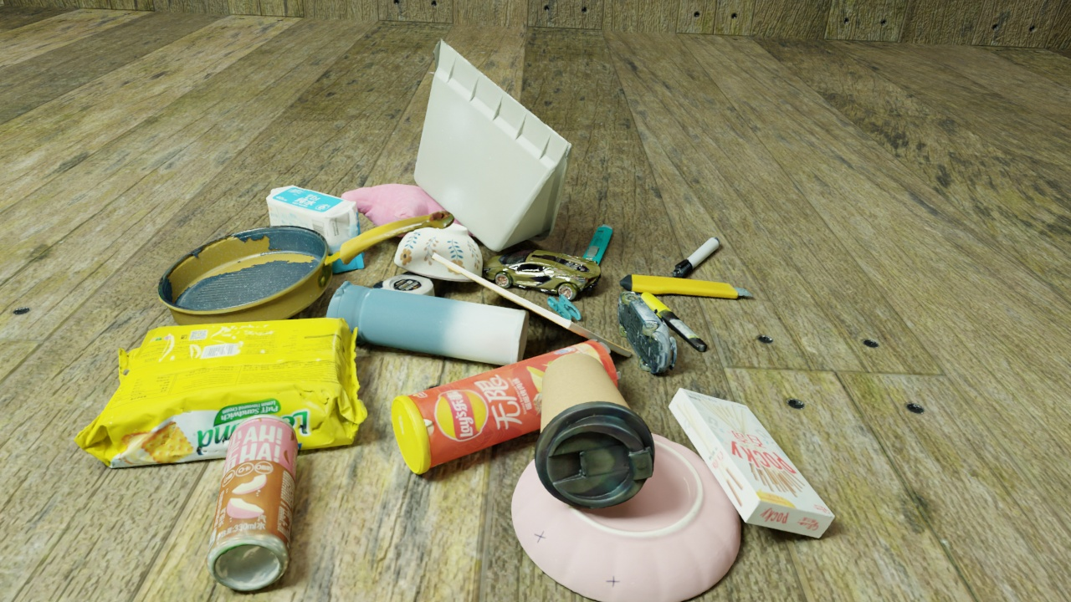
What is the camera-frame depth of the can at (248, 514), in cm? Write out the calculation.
Edges: (260, 415), (245, 591)
Actual size parallel to the image plane ≈ 14.1 cm
Size in pixels = √((260 - 245)² + (591 - 415)²) = 177 px
Focal length ≈ 770 px
Distance from the camera = focal length × actual size / size in pixels = 770 × 14.1 / 177 = 61.3 cm
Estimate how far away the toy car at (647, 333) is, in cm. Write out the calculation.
Edges: (624, 291), (668, 371)
Actual size parallel to the image plane ≈ 10.3 cm
Size in pixels = √((668 - 624)² + (371 - 291)²) = 91 px
Distance from the camera = focal length × actual size / size in pixels = 770 × 10.3 / 91 = 87.2 cm
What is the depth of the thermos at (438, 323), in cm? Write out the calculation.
Edges: (327, 308), (526, 340)
Actual size parallel to the image plane ≈ 22.1 cm
Size in pixels = √((526 - 327)² + (340 - 308)²) = 202 px
Distance from the camera = focal length × actual size / size in pixels = 770 × 22.1 / 202 = 84.2 cm
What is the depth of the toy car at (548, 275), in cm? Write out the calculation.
Edges: (486, 261), (596, 283)
Actual size parallel to the image plane ≈ 14.5 cm
Size in pixels = √((596 - 486)² + (283 - 261)²) = 112 px
Distance from the camera = focal length × actual size / size in pixels = 770 × 14.5 / 112 = 99.7 cm
